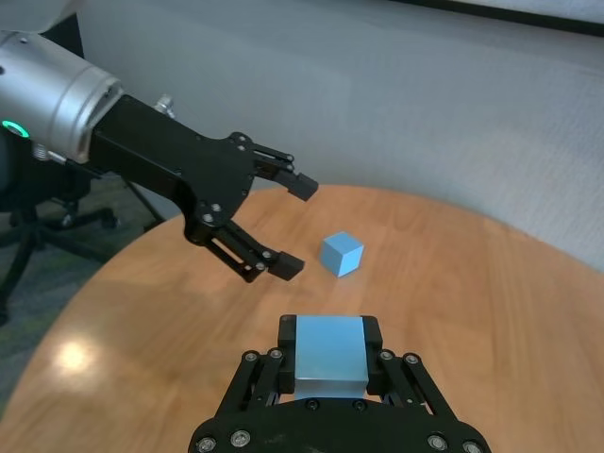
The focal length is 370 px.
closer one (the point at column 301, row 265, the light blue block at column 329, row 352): The light blue block at column 329, row 352.
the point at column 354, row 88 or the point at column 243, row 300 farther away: The point at column 354, row 88.
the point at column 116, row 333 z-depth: 293 mm.
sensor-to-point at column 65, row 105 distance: 207 mm.
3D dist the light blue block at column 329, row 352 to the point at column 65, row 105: 196 mm.
